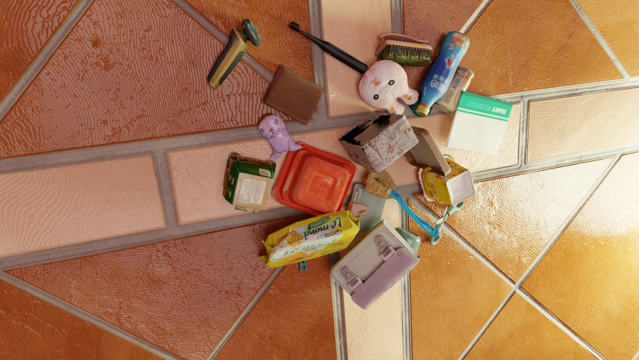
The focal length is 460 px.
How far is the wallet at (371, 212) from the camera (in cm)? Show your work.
Edges: (362, 183), (362, 232)
True size across the line of sight ≈ 12.9 cm
Size in pixels = 232 - 183 = 49 px
Distance from the camera = focal length · true size / size in pixels = 460 · 12.9 / 49 = 121.1 cm
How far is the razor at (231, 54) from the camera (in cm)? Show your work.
Edges: (257, 29), (208, 80)
True size across the line of sight ≈ 15.7 cm
Size in pixels = √((257 - 208)² + (80 - 29)²) = 71 px
Distance from the camera = focal length · true size / size in pixels = 460 · 15.7 / 71 = 101.7 cm
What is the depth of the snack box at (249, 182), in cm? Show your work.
Edges: (252, 158), (241, 210)
True size across the line of sight ≈ 12.4 cm
Size in pixels = √((252 - 241)² + (210 - 158)²) = 53 px
Distance from the camera = focal length · true size / size in pixels = 460 · 12.4 / 53 = 107.6 cm
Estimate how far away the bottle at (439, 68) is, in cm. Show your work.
Edges: (461, 33), (420, 116)
True size across the line of sight ≈ 23.5 cm
Size in pixels = √((461 - 420)² + (116 - 33)²) = 93 px
Distance from the camera = focal length · true size / size in pixels = 460 · 23.5 / 93 = 116.2 cm
